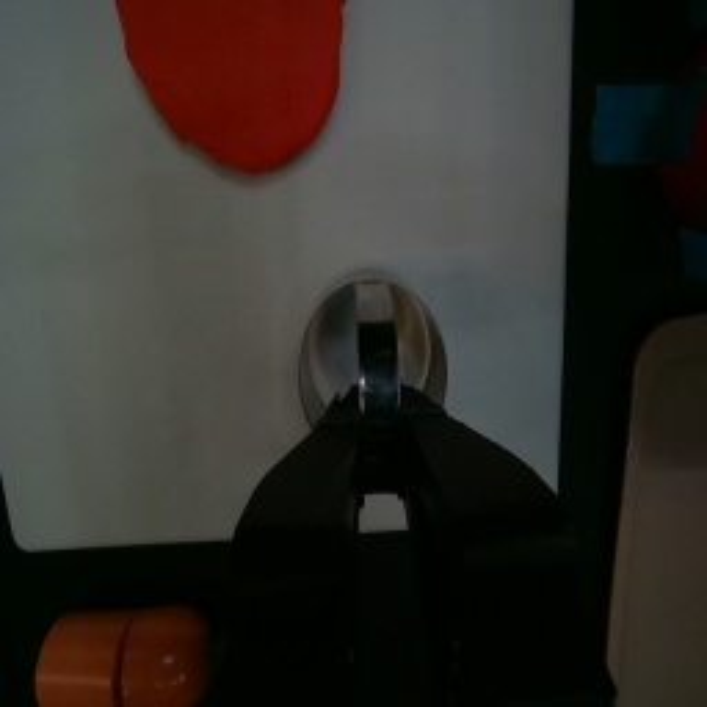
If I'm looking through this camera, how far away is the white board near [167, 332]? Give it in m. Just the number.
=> 0.21
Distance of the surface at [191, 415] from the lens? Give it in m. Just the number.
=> 0.21
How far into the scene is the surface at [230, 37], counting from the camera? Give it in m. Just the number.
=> 0.19
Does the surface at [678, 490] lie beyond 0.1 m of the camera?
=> yep
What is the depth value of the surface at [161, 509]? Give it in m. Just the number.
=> 0.22
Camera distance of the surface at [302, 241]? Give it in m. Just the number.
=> 0.20
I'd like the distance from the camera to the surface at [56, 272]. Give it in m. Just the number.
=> 0.20
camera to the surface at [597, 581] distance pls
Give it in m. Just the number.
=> 0.23
